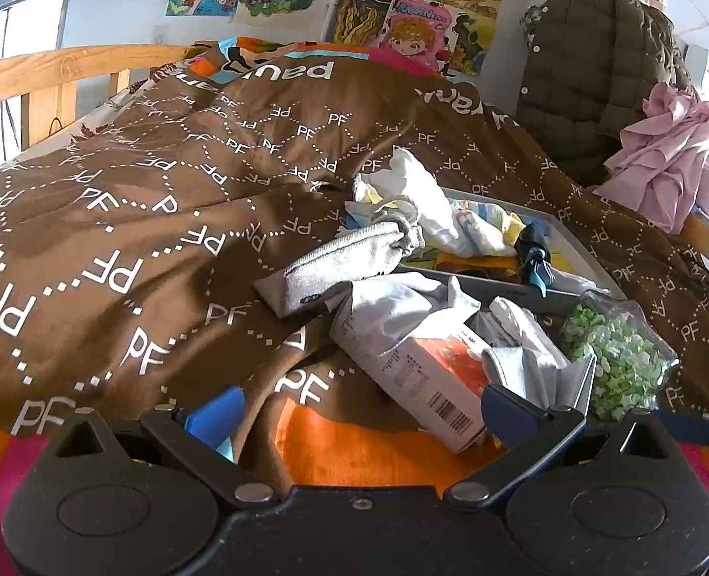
- the masks located at (x=536, y=367) camera depth: 22 centimetres
- distance from camera to the grey pouch located at (x=338, y=266): 24 centimetres
- deeper object, the dark quilted jacket located at (x=599, y=71) vs pixel (x=125, y=176): The dark quilted jacket located at (x=599, y=71)
